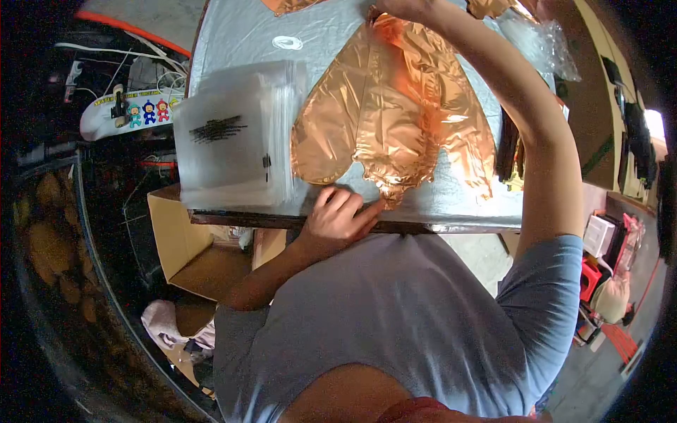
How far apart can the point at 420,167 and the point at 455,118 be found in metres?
0.121

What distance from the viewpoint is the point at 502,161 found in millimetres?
348

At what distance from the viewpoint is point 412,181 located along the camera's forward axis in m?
0.364

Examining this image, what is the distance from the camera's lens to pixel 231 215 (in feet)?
1.234

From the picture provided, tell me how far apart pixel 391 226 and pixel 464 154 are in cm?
19.6

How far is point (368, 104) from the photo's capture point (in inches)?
13.06

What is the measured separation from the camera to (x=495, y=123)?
33.1 cm

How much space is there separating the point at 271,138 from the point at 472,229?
0.411m

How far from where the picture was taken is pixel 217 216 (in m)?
0.380

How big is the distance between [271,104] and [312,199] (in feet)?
0.582

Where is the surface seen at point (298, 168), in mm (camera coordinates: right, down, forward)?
(-78, -68, 358)

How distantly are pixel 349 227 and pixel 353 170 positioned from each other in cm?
10.0

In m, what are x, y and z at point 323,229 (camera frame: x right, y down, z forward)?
(-0.032, 0.030, 0.325)

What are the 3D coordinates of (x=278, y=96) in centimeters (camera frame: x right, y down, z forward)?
(-11.0, -18.8, 31.3)

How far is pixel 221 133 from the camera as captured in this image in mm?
320

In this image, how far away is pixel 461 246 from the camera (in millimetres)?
1292

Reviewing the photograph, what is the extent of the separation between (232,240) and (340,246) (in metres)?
0.855

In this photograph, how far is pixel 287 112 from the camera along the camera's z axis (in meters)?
0.325
